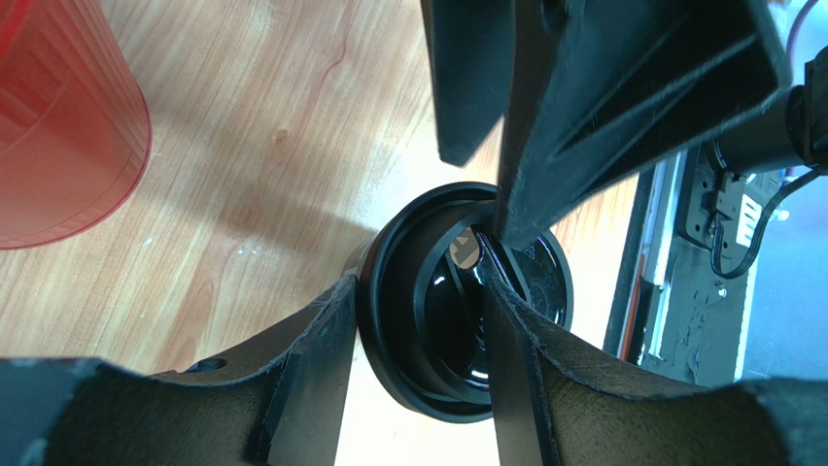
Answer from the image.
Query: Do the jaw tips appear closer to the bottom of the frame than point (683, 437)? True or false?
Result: False.
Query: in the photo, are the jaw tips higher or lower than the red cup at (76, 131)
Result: The jaw tips are lower in the photo.
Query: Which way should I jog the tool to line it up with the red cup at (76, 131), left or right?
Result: From what I can see, left.
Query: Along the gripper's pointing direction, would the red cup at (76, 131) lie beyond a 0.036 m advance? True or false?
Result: False.
